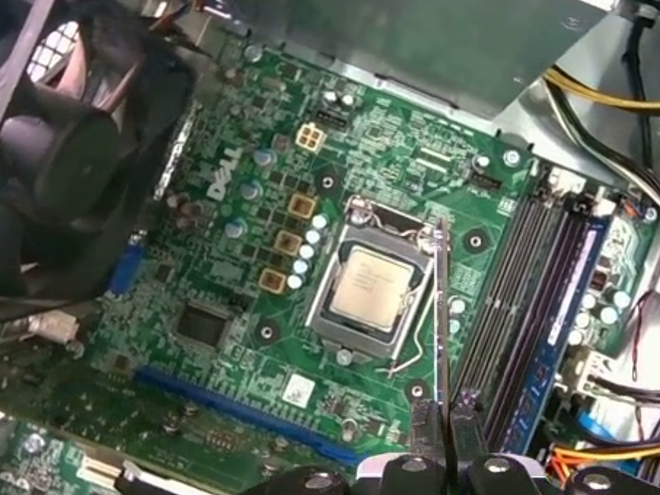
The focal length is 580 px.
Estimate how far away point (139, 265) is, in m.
0.27
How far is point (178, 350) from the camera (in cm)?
26.6
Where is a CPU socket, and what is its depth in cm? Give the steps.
Pixel: (373, 290)
Edges: (352, 349), (400, 212)
Size in the image = sqrt((400 - 352)^2 + (349 - 212)^2) = 145 px
Actual size ≈ 6.7 cm
Depth = focal length * actual size / size in the image = 580 * 6.7 / 145 = 26.8 cm
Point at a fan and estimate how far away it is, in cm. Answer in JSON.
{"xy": [56, 159], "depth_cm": 15.6}
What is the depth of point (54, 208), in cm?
16.6
